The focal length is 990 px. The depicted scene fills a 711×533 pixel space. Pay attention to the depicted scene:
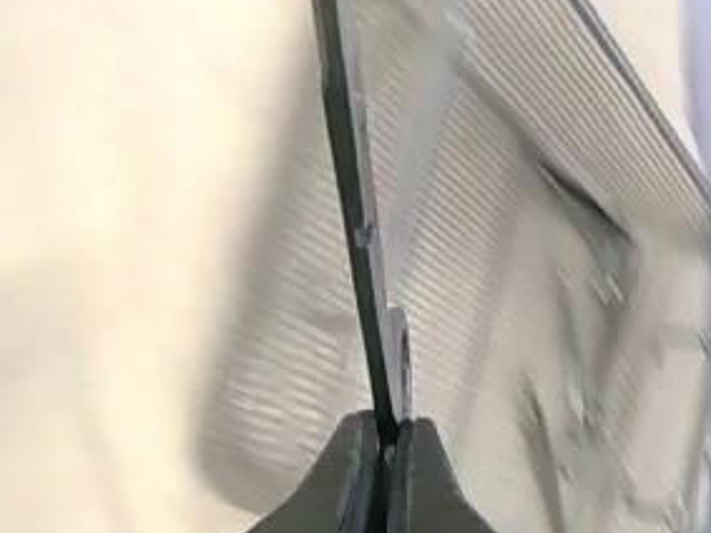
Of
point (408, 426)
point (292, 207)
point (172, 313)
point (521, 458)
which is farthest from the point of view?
point (521, 458)

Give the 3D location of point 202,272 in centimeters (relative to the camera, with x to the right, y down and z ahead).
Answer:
(-5.2, 0.3, 34.3)

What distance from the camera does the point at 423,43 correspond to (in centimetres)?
33.9

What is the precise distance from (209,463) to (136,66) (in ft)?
0.445

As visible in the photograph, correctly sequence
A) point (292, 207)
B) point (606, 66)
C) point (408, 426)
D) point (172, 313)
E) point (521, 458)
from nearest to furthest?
point (408, 426)
point (172, 313)
point (292, 207)
point (606, 66)
point (521, 458)

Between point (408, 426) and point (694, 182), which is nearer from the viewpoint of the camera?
point (408, 426)

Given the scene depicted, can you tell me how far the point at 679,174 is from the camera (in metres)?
0.548

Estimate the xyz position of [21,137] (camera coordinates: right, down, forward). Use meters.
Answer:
(-0.094, -0.036, 0.288)

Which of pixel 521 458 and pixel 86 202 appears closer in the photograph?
pixel 86 202

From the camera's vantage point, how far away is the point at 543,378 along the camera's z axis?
0.543 metres

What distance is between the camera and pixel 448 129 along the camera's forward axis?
46.0 centimetres

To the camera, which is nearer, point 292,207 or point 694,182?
point 292,207

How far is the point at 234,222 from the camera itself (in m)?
0.355

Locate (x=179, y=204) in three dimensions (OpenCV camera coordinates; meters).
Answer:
(-0.057, -0.020, 0.334)

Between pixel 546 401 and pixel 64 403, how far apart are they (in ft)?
1.034

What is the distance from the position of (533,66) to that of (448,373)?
6.01 inches

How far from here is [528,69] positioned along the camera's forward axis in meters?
0.479

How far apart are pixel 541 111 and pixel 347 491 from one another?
42.9 cm

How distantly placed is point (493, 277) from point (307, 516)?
0.405 meters

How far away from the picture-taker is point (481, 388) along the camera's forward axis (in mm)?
491

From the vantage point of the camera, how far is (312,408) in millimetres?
392

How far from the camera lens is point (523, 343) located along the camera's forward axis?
1.719ft

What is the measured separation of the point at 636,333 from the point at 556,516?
0.451 ft
